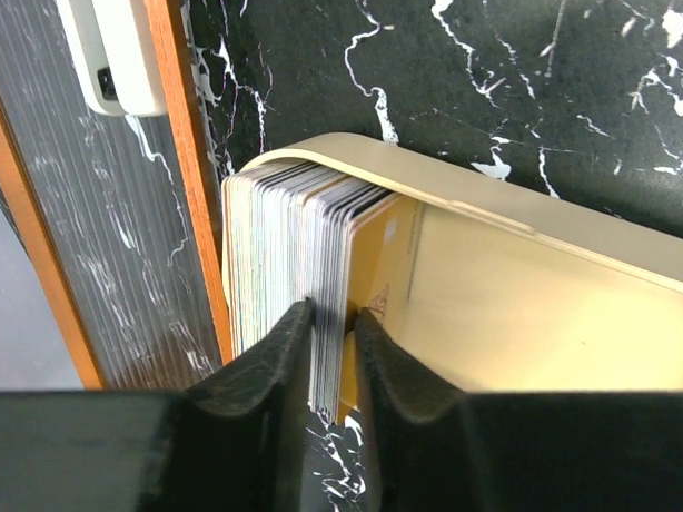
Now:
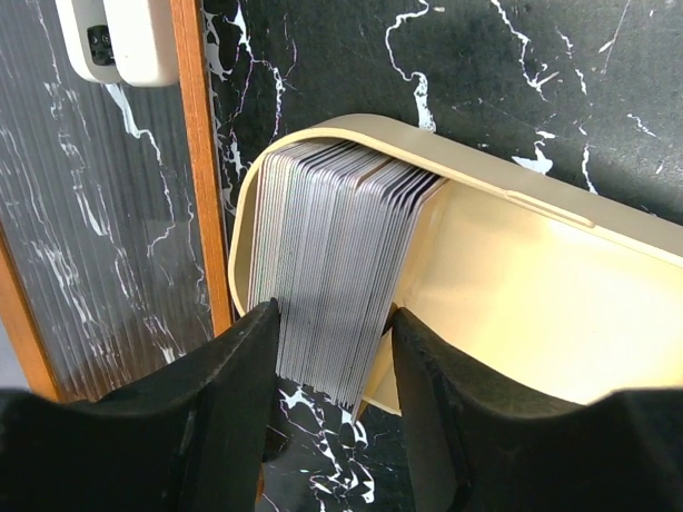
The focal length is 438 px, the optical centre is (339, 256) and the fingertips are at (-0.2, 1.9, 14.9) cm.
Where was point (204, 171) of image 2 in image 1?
[195, 188]
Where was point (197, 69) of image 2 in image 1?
[181, 98]
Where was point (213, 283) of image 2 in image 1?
[211, 290]
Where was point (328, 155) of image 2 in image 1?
[290, 174]
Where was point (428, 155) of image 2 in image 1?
[378, 169]
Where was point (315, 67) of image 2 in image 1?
[288, 89]
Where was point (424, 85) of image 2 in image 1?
[383, 99]
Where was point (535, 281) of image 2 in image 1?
[508, 288]
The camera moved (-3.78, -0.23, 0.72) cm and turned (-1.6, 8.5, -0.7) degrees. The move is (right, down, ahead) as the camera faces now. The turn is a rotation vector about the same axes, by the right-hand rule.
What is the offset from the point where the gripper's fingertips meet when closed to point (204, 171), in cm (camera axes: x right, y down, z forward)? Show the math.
Same point in image 1: (195, 188)
Lens distortion: small
With the camera's turn undone = (195, 188) rotated by (1.6, -8.5, 0.7) degrees = (119, 168)
Disparity in x = 119 - 204 = -85 px
Pixels from centre = 119 - 339 = -220 px
Depth = (focal length * move right - pixels from centre * move ahead) / disparity = (438 * (-3.78) - (-220) * 0.72) / (-85) = (-1655.64 - (-158.4)) / (-85) = -1497.24 / (-85) = 17.6 cm
Right of the camera = (x - centre x) * depth / focal length = (204 - 339) * 17.6 / 438 = -5.4 cm
Down from the camera = (y - centre y) * depth / focal length = (171 - 256) * 17.6 / 438 = -3.4 cm
Offset = (right, down, depth) - fingertips = (-5.4, -3.4, 17.6) - (-0.2, 1.9, 14.9) = (-5.2, -5.3, 2.7) cm
Between the fingers? no
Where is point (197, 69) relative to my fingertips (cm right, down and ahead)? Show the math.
Same point in image 1: (181, 98)
Lens distortion: small
With the camera's turn undone = (181, 98) rotated by (1.6, -8.5, 0.7) degrees = (103, 70)
Disparity in x = 103 - 197 = -94 px
Pixels from centre = 103 - 339 = -236 px
Depth = (focal length * move right - pixels from centre * move ahead) / disparity = (438 * (-3.78) - (-236) * 0.72) / (-94) = (-1655.64 - (-169.92)) / (-94) = -1485.72 / (-94) = 15.8 cm
Right of the camera = (x - centre x) * depth / focal length = (197 - 339) * 15.8 / 438 = -5.1 cm
Down from the camera = (y - centre y) * depth / focal length = (69 - 256) * 15.8 / 438 = -6.7 cm
Offset = (right, down, depth) - fingertips = (-5.1, -6.7, 15.8) - (-0.2, 1.9, 14.9) = (-4.9, -8.6, 0.9) cm
Between the fingers? no
